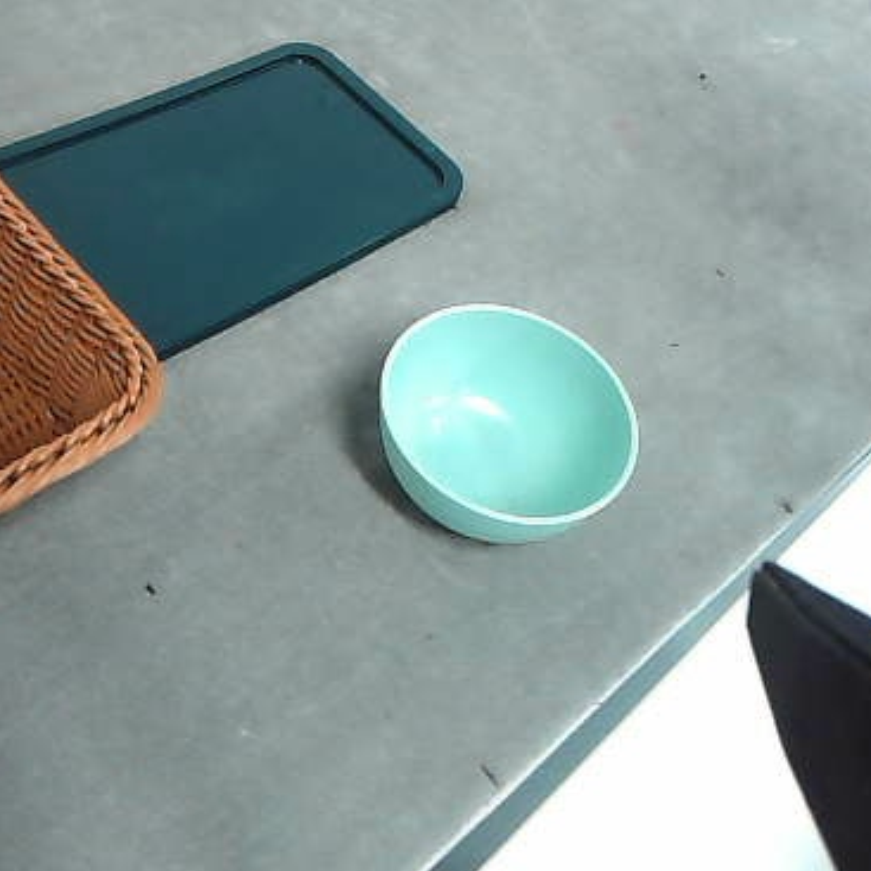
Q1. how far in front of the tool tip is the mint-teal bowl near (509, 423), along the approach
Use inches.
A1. Around 14.8 inches to go.

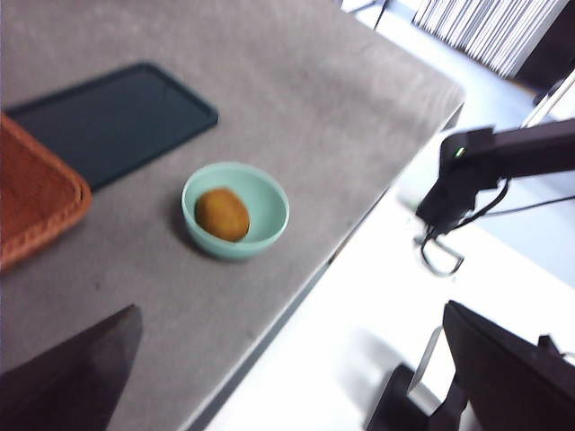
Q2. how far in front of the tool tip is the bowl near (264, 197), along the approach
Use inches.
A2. Around 14.6 inches to go.

